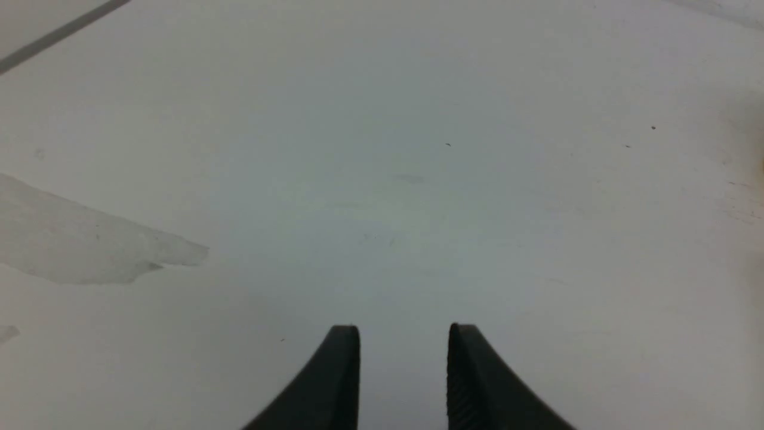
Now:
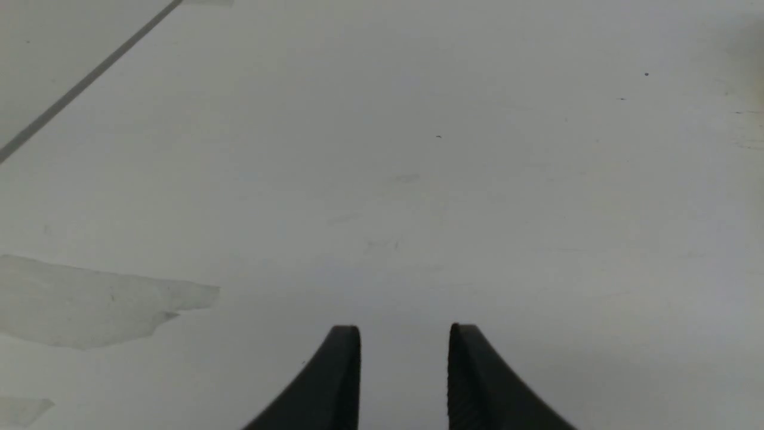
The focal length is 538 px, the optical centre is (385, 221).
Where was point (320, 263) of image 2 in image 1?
[313, 244]
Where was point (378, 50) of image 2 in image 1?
[402, 47]
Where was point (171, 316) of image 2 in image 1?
[155, 268]
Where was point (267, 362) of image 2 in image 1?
[246, 332]
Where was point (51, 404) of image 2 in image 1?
[17, 332]
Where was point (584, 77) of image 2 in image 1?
[594, 118]
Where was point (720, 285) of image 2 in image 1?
[690, 342]
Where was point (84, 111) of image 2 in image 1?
[95, 41]
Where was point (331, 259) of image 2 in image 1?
[325, 243]
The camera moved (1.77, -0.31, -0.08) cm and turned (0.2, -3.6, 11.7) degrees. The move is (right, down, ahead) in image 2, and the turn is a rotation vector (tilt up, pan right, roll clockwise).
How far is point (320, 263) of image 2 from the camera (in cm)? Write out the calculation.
Same point in image 1: (313, 244)
Lens distortion: small
Corrected for the turn = (313, 244) rotated by (-0.2, 3.6, -11.7) degrees = (353, 256)
Parallax in x = 353 - 320 = 33 px
Pixels from centre = 353 - 385 = -32 px
Depth = (focal length * move right - pixels from centre * move ahead) / parallax = (538 * 1.77 - (-32) * (-0.08)) / 33 = (952.26 - 2.56) / 33 = 949.7 / 33 = 28.8 cm
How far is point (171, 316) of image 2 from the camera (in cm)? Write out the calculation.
Same point in image 1: (155, 268)
Lens distortion: small
Corrected for the turn = (155, 268) rotated by (-0.2, 3.6, -11.7) degrees = (208, 310)
Parallax in x = 208 - 171 = 37 px
Pixels from centre = 208 - 385 = -177 px
Depth = (focal length * move right - pixels from centre * move ahead) / parallax = (538 * 1.77 - (-177) * (-0.08)) / 37 = (952.26 - 14.16) / 37 = 938.1 / 37 = 25.4 cm
